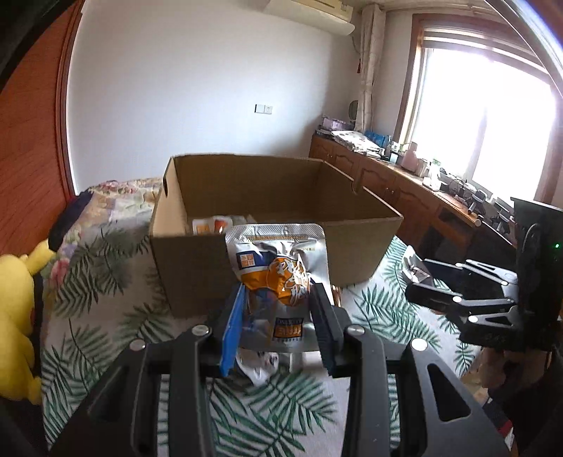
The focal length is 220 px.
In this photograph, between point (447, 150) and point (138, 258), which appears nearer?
point (138, 258)

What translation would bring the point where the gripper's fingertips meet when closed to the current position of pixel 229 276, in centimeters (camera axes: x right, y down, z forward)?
(-4.9, 0.7, 7.3)

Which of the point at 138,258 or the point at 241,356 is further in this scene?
the point at 138,258

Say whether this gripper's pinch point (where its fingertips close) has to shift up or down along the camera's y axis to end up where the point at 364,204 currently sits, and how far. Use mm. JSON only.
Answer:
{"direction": "up", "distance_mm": 83}

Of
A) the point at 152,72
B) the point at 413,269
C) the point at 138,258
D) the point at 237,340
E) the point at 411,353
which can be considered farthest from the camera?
the point at 152,72

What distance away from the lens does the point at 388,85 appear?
58.79 inches

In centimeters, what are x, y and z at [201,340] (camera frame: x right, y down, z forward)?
(-3.0, 4.1, 7.0)

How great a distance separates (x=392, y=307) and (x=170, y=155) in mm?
2036

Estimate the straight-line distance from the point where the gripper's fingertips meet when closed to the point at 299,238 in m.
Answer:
0.04

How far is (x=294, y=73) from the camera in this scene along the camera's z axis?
65.57 inches

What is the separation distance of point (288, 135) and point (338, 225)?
82.64 inches

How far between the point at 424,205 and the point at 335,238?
1.25 metres

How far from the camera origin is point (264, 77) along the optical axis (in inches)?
63.39

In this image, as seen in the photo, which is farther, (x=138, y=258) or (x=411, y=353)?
(x=138, y=258)

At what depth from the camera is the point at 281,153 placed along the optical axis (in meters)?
2.16

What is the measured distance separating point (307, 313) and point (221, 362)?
0.06m

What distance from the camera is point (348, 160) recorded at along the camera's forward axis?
173.3cm

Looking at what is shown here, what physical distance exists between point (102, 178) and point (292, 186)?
6.784 ft

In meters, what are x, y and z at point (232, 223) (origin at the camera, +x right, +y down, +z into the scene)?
(-0.081, -0.017, 0.366)

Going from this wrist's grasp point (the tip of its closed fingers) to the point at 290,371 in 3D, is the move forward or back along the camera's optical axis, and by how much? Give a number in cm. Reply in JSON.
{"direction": "forward", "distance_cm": 6.3}

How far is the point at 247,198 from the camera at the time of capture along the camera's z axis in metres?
0.42

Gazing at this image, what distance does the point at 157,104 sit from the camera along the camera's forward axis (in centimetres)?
138.7

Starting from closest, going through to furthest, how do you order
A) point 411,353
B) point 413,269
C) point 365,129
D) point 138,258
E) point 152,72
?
point 411,353 → point 413,269 → point 138,258 → point 152,72 → point 365,129

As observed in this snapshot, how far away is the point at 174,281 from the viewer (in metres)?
0.18

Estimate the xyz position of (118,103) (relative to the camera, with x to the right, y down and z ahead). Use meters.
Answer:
(-1.380, -1.108, 1.200)

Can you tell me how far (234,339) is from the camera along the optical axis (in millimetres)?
84

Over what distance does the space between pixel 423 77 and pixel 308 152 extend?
151.8 cm
